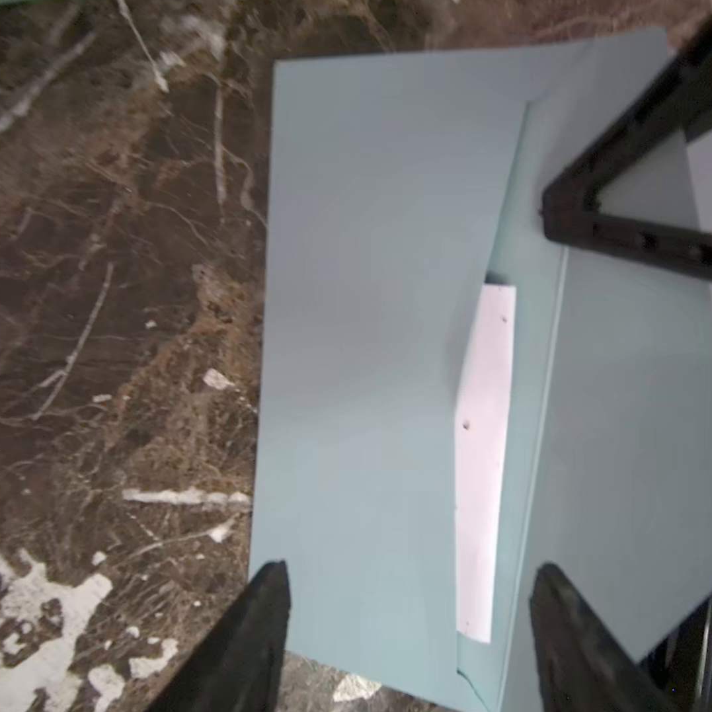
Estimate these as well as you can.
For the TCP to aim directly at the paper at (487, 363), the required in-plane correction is 1.0 inches right and 0.6 inches up.
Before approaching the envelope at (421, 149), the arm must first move 0.2 inches right and 2.9 inches up.
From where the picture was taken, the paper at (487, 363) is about 5.7 inches away.
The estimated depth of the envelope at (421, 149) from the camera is 6.1 inches.
